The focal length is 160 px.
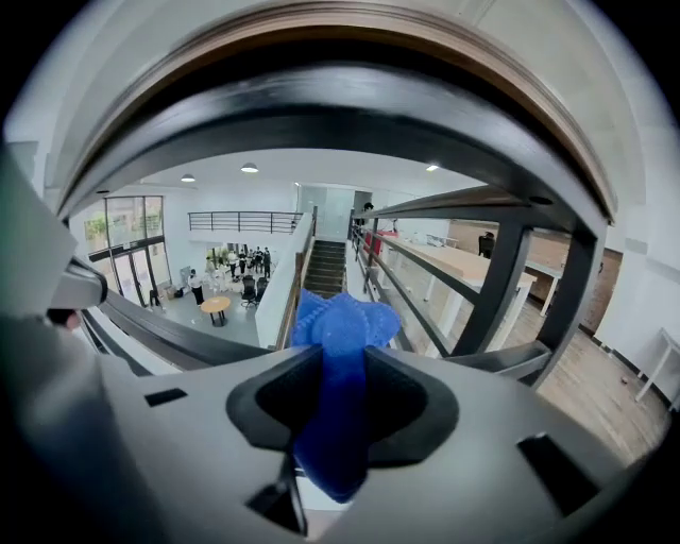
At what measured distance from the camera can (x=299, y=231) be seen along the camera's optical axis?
13.684ft

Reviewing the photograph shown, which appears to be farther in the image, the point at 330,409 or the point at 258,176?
the point at 258,176

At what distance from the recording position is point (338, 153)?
15.467 ft

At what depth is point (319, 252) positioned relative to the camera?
536.3cm

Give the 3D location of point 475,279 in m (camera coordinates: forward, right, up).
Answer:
(0.602, 0.600, -0.059)

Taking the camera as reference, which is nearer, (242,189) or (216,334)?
(216,334)

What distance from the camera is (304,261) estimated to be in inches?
188.35

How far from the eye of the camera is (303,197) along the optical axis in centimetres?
685.3

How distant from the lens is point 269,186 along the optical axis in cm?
559.4

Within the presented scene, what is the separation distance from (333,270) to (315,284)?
0.737 m

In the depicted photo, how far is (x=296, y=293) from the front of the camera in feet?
13.680

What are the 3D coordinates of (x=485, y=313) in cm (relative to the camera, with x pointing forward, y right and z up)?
(25.9, 29.3, -9.8)

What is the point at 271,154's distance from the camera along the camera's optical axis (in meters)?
4.647

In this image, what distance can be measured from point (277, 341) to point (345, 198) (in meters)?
6.270

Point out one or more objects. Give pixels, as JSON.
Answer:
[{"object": "blue cloth", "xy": [343, 325]}]

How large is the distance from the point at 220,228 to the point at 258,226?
187.7 centimetres

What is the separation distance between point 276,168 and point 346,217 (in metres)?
3.554

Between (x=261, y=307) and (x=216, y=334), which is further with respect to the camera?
(x=216, y=334)
